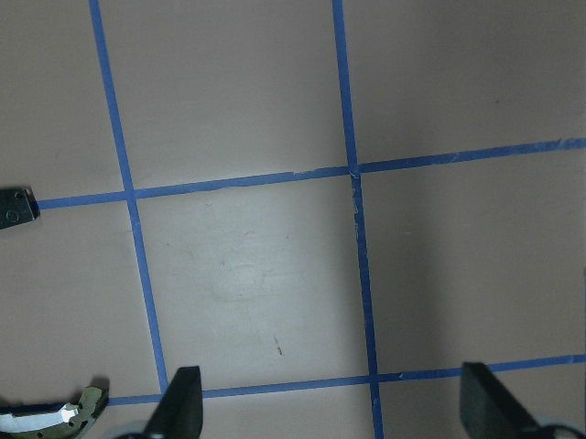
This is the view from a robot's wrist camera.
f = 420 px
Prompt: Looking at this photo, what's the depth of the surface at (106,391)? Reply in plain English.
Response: The range from the camera to the surface at (106,391) is 0.495m.

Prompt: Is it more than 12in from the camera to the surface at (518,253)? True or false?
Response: true

